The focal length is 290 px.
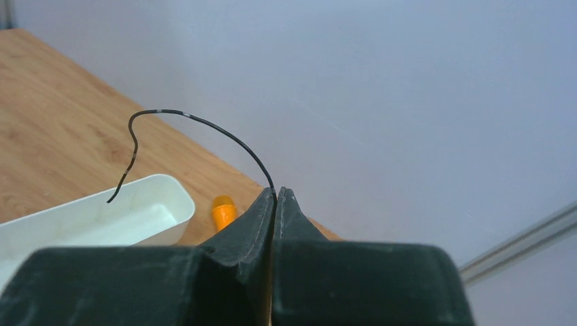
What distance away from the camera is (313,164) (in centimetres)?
62.3

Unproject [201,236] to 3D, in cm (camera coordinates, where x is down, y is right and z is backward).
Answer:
(13.9, -15.6, -54.3)

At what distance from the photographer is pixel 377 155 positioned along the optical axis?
1.850 feet

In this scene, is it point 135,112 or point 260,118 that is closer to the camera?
point 260,118

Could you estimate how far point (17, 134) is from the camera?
51.5 centimetres

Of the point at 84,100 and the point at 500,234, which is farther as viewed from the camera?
the point at 84,100

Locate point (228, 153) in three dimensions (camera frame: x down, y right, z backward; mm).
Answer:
(-19, -135, -688)

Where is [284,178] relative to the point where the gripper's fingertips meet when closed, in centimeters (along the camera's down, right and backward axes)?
(2.1, 0.3, -52.1)

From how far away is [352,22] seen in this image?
0.464 metres

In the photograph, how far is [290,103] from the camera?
56.9cm

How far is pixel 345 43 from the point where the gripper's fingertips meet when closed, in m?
0.410

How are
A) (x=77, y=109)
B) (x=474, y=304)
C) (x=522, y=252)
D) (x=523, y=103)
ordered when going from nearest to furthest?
(x=523, y=103) → (x=522, y=252) → (x=474, y=304) → (x=77, y=109)

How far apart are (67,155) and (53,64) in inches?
11.46

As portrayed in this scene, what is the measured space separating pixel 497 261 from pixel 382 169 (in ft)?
0.934

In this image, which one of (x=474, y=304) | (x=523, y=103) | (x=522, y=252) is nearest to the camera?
(x=523, y=103)

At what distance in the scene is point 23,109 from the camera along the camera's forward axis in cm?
55.5

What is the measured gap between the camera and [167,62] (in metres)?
0.618

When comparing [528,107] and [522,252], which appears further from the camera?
[522,252]

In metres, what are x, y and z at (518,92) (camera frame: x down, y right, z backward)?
(-0.104, 0.351, -0.435)

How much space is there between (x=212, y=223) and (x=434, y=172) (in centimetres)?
43.3

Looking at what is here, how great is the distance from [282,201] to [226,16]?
0.503 meters

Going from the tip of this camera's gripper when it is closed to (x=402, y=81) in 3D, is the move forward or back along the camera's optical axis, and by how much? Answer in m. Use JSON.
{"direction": "forward", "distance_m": 0.333}

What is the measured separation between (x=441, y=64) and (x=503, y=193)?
0.870 ft

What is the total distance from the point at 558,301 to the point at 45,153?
87.6 centimetres

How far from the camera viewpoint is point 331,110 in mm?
549

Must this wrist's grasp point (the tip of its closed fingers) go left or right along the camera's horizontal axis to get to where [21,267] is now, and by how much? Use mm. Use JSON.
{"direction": "left", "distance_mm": 24}

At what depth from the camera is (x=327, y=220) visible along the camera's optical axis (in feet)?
2.261
